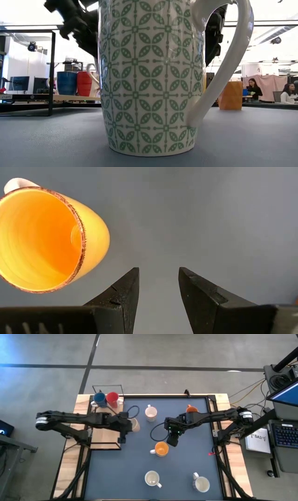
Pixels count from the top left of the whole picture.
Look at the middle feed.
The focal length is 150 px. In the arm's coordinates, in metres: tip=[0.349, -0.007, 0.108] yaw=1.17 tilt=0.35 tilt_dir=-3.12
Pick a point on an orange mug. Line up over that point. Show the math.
Orange mug: at (44, 241)
Where the gripper would land: (168, 260)
Offset right in the image: about -0.137 m
Offset up in the image: about 0.027 m
Image right, in the arm's axes = (cos(yaw), sin(yaw)) = (cos(1.17), sin(1.17)) = (0.390, 0.921)
Image up, in the arm's axes = (-sin(yaw), cos(yaw)) = (-0.921, 0.390)
Move = offset right * image right + offset up * image up = -0.137 * (0.390, 0.921) + 0.027 * (-0.921, 0.390) = (-0.078, -0.116) m
Target = tip + move = (0.349, -0.007) + (-0.078, -0.116) = (0.271, -0.123) m
Distance to move = sqrt((-0.078)^2 + (-0.116)^2) = 0.140 m
Lined up to begin with (within 0.02 m)? 0.140 >= 0.02, so no
